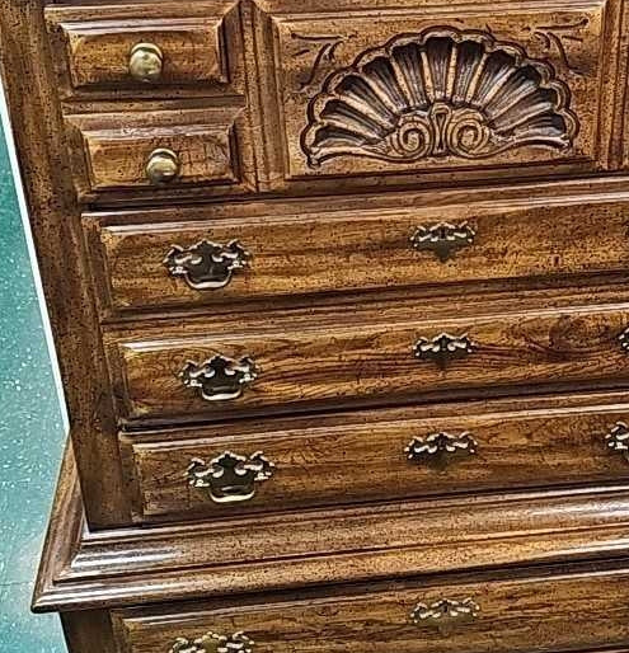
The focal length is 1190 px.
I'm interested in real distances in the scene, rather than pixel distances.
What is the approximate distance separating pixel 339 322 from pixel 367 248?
4.0 inches

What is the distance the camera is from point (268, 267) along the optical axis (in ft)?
4.37

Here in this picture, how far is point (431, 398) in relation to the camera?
4.73 ft

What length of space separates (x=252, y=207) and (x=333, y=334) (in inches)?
7.2

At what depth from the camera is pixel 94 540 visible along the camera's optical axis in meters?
1.52

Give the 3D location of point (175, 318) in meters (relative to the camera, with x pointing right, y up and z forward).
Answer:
(-0.16, 0.01, 1.37)

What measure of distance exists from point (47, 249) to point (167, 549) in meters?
0.43

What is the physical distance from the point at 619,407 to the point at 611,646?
388 mm

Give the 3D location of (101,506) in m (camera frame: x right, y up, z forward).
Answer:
(-0.26, -0.22, 1.50)

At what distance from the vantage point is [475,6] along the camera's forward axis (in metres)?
1.19

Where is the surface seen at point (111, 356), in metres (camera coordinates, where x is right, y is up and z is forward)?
(-0.23, -0.03, 1.38)

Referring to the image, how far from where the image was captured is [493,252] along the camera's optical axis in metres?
1.34

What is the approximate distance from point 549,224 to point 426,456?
0.35 m

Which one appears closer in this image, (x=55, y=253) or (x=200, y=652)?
(x=55, y=253)

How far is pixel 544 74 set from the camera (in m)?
1.23

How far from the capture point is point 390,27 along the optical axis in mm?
1200

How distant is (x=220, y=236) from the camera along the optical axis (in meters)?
1.31

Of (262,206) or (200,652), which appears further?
(200,652)

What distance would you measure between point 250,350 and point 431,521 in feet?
1.13

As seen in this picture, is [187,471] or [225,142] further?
[187,471]

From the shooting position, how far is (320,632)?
1.58 meters
